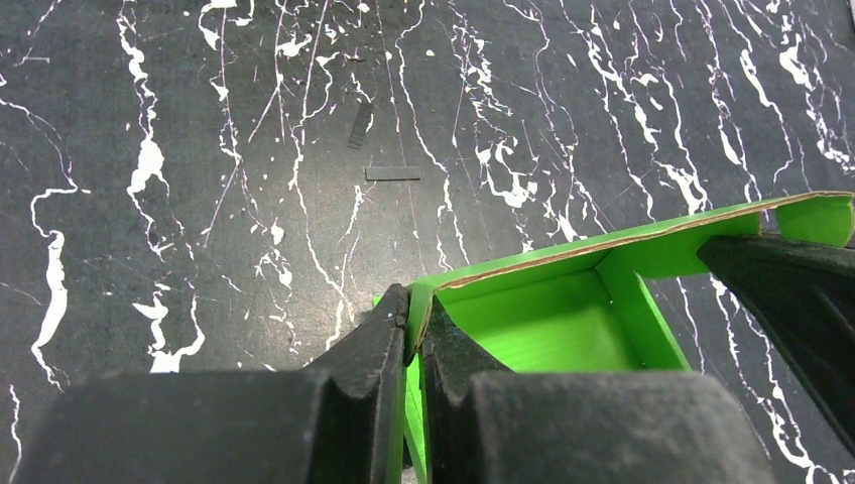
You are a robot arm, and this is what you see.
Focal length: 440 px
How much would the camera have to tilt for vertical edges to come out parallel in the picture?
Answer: 66°
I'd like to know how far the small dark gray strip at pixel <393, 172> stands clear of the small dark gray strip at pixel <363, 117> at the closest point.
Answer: 1.4 cm
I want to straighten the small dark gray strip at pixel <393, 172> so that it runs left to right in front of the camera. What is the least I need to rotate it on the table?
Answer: 11°
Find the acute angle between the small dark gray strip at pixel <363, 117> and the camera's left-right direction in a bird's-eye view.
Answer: 77°
